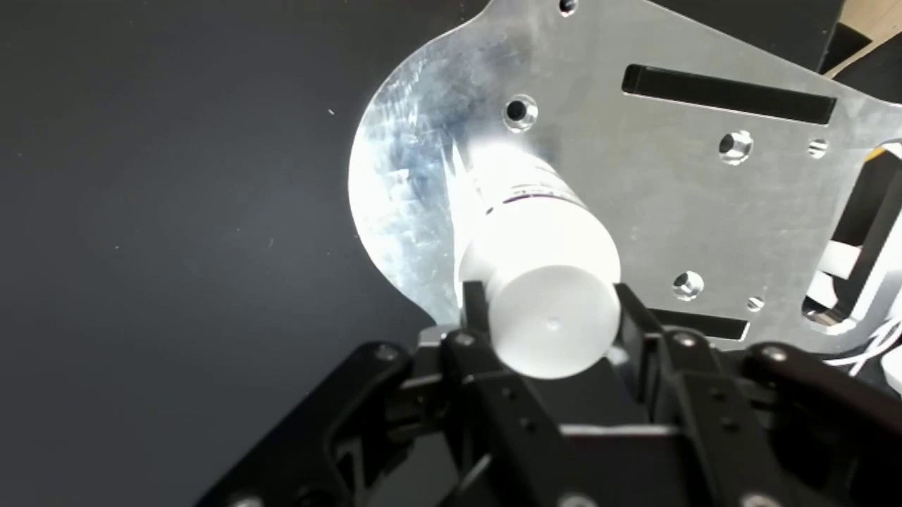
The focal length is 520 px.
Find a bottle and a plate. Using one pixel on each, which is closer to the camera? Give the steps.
Bottle: at (542, 225), depth ~ 16.2 cm
Plate: at (599, 175), depth ~ 23.6 cm
Comparison: 16.2 < 23.6
Closer to the camera: bottle
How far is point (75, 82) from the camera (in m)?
0.231
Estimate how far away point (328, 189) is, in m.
0.256
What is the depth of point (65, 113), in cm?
23.6
